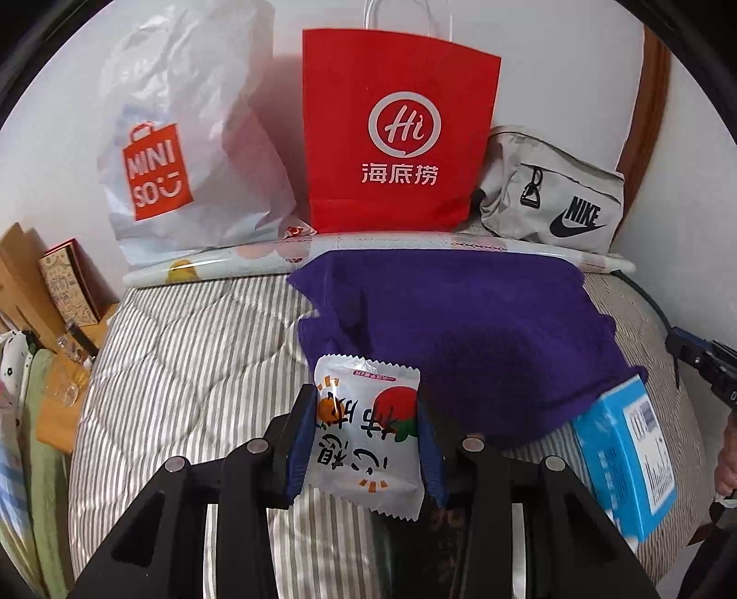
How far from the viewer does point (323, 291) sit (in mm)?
265

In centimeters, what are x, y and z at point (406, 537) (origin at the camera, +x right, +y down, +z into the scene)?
(2.3, 11.7, 11.8)

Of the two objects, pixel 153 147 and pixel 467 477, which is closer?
pixel 467 477

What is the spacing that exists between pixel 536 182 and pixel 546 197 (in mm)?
28

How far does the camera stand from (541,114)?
1.120 ft

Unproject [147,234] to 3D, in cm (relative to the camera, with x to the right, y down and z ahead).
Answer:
(-25.6, -10.2, 25.1)

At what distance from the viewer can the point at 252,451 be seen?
0.07 metres

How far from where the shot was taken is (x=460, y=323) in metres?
0.29

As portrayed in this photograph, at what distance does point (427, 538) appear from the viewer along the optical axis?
0.12m

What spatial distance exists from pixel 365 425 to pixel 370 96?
0.31 m

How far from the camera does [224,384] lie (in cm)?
23.5

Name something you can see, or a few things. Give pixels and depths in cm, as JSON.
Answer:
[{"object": "snack packet", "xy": [369, 433], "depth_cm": 10.6}, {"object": "bed", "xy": [184, 350], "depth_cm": 25.1}, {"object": "purple cloth", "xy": [461, 332], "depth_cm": 28.1}]

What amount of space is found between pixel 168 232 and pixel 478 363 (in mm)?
362

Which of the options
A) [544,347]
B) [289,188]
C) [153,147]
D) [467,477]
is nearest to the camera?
[467,477]

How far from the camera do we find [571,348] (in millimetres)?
276

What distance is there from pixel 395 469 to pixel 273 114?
36.9 cm

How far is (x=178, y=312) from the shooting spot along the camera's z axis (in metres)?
0.28
